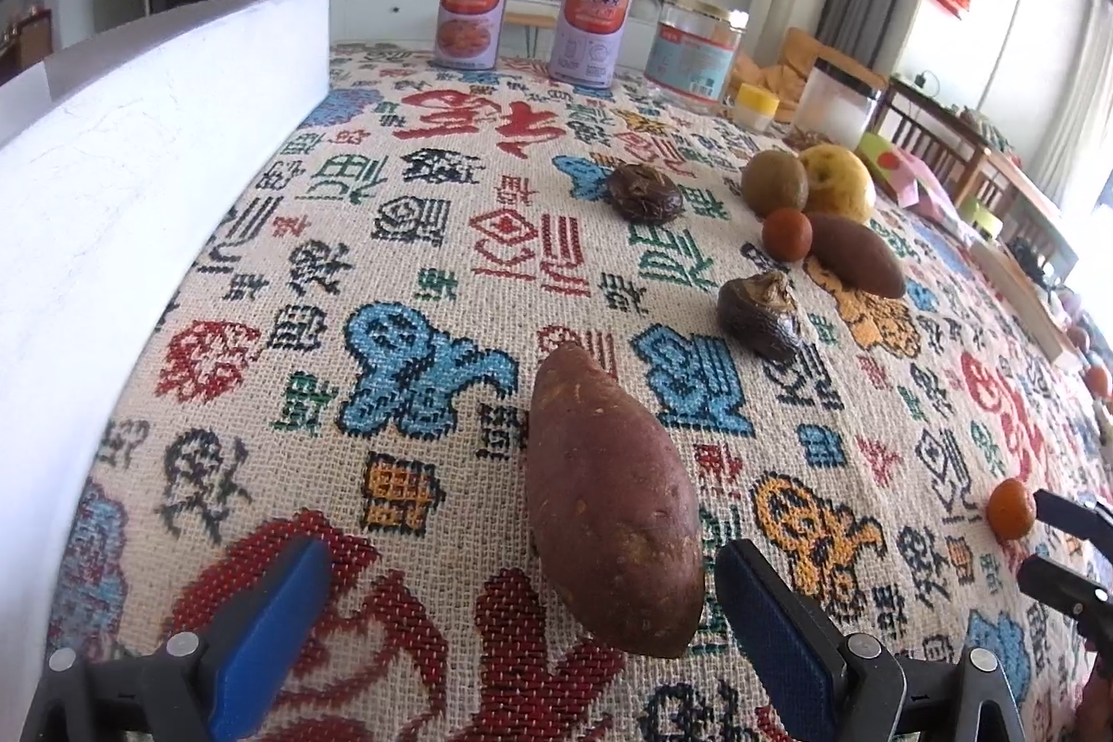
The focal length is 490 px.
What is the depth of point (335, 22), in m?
1.90
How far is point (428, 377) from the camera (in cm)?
15.5
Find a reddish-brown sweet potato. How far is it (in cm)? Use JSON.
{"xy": [608, 505], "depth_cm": 9.6}
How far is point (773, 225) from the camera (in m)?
0.23
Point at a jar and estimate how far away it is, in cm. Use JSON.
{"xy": [695, 52], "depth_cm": 35.6}
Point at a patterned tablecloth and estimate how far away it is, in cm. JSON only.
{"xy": [448, 261], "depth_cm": 19.2}
